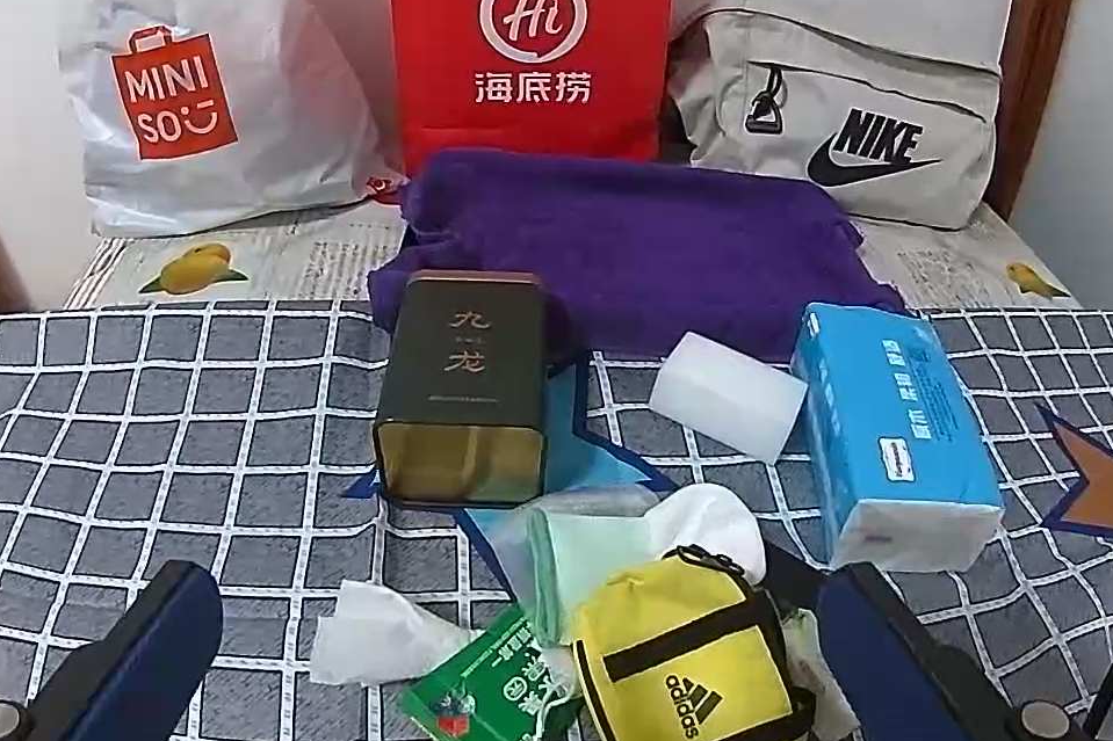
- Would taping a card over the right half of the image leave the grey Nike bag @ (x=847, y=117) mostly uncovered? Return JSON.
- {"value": "no"}
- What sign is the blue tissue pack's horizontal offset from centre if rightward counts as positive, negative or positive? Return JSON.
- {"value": "positive"}
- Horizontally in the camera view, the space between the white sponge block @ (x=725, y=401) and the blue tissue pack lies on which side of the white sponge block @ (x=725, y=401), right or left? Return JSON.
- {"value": "right"}
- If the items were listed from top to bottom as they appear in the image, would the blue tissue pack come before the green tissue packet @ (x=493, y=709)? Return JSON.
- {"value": "yes"}
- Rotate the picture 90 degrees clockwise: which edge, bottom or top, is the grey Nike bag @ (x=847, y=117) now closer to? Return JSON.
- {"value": "bottom"}
